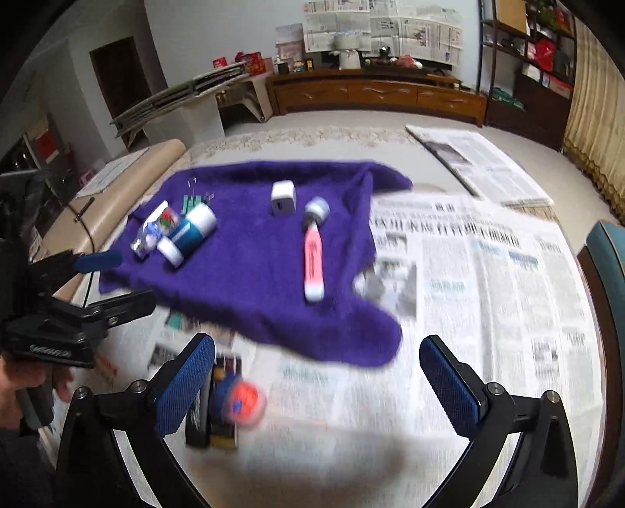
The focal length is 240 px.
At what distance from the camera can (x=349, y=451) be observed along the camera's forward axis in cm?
12.9

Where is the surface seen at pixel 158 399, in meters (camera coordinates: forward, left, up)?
(0.055, 0.050, -0.042)

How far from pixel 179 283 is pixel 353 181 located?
0.698 ft

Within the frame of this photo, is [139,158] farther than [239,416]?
Yes

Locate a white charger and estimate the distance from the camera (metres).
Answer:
[283,199], 0.256 metres

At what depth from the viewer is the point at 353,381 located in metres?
0.160

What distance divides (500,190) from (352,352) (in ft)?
1.046

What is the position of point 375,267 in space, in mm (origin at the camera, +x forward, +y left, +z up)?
(219, -55, 0)

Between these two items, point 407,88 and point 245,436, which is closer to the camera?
point 245,436

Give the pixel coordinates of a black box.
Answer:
(224, 433)

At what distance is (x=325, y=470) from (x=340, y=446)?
0.022 m

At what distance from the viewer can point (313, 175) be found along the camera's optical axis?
0.945ft

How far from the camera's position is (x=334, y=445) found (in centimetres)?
13.3

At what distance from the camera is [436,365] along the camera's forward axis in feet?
0.280

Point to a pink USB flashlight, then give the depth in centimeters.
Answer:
(313, 262), 21.1 centimeters

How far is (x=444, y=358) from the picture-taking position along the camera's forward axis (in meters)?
0.082

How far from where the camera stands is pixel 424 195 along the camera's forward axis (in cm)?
27.1

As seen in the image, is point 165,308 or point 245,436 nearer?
point 245,436

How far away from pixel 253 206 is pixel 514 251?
32.0 centimetres

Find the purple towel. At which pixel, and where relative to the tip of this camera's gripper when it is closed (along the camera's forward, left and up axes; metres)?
(254, 281), offset (0.090, 0.060, 0.023)

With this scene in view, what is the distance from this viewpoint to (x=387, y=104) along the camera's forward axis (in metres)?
1.540
